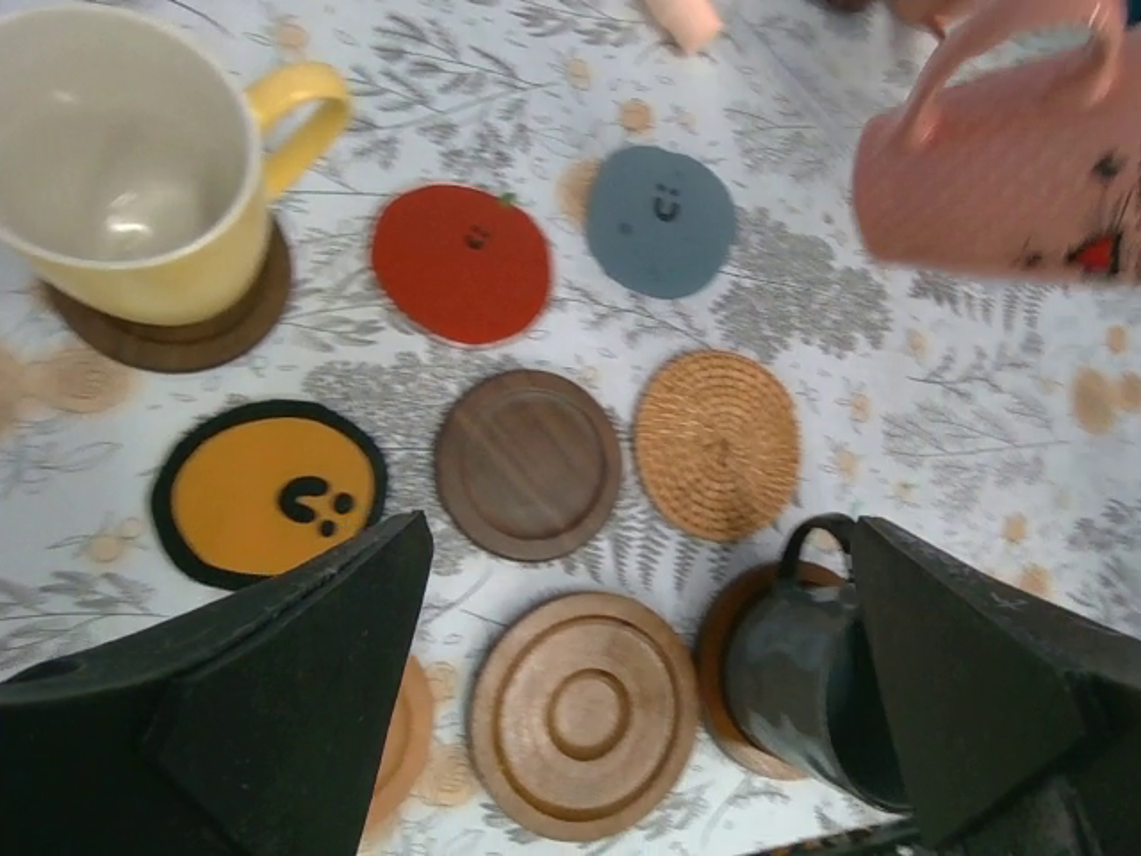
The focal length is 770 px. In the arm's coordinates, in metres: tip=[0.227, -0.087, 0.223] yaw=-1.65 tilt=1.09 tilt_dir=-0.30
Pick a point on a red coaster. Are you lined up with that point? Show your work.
Red coaster: pixel (459, 245)
Going straight down, the gripper lands at: (459, 552)
Error right in the picture ~ -0.007 m
Error up in the picture ~ 0.144 m
Picture right, in the arm's axes = (cos(yaw), sin(yaw)) = (cos(-1.65), sin(-1.65)) = (-0.079, -0.997)
Picture up, in the arm's axes = (-sin(yaw), cos(yaw)) = (0.997, -0.079)
Move = error right * picture right + error up * picture up = -0.007 * (-0.079, -0.997) + 0.144 * (0.997, -0.079) = (0.144, -0.004) m
New position = tip + move = (0.227, -0.087) + (0.144, -0.004) = (0.371, -0.091) m
Length of the move = sqrt(0.144**2 + (-0.004)**2) = 0.144 m
Lined up (within 0.02 m)? 0.144 >= 0.02, so no
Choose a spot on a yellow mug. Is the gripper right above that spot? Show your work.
Yellow mug: pixel (107, 168)
Going straight down, the gripper lands at: (459, 552)
Error right in the picture ~ -0.146 m
Error up in the picture ~ 0.146 m
Picture right, in the arm's axes = (cos(yaw), sin(yaw)) = (cos(-1.65), sin(-1.65)) = (-0.079, -0.997)
Picture up, in the arm's axes = (-sin(yaw), cos(yaw)) = (0.997, -0.079)
Move = error right * picture right + error up * picture up = -0.146 * (-0.079, -0.997) + 0.146 * (0.997, -0.079) = (0.157, 0.134) m
New position = tip + move = (0.227, -0.087) + (0.157, 0.134) = (0.384, 0.047) m
Length of the move = sqrt(0.157**2 + 0.134**2) = 0.206 m
Lined up (within 0.02 m)? 0.206 >= 0.02, so no
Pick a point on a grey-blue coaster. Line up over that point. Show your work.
Grey-blue coaster: pixel (658, 200)
Going straight down, the gripper lands at: (459, 552)
Error right in the picture ~ 0.095 m
Error up in the picture ~ 0.187 m
Picture right, in the arm's axes = (cos(yaw), sin(yaw)) = (cos(-1.65), sin(-1.65)) = (-0.079, -0.997)
Picture up, in the arm's axes = (-sin(yaw), cos(yaw)) = (0.997, -0.079)
Move = error right * picture right + error up * picture up = 0.095 * (-0.079, -0.997) + 0.187 * (0.997, -0.079) = (0.179, -0.109) m
New position = tip + move = (0.227, -0.087) + (0.179, -0.109) = (0.406, -0.196) m
Length of the move = sqrt(0.179**2 + (-0.109)**2) = 0.210 m
Lined up already (within 0.02 m)? 0.210 >= 0.02, so no
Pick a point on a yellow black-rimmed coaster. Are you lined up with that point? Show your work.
Yellow black-rimmed coaster: pixel (270, 489)
Going straight down, the gripper lands at: (459, 552)
Error right in the picture ~ -0.079 m
Error up in the picture ~ 0.025 m
Picture right, in the arm's axes = (cos(yaw), sin(yaw)) = (cos(-1.65), sin(-1.65)) = (-0.079, -0.997)
Picture up, in the arm's axes = (-sin(yaw), cos(yaw)) = (0.997, -0.079)
Move = error right * picture right + error up * picture up = -0.079 * (-0.079, -0.997) + 0.025 * (0.997, -0.079) = (0.031, 0.077) m
New position = tip + move = (0.227, -0.087) + (0.031, 0.077) = (0.258, -0.010) m
Length of the move = sqrt(0.031**2 + 0.077**2) = 0.083 m
Lined up (within 0.02 m)? 0.083 >= 0.02, so no
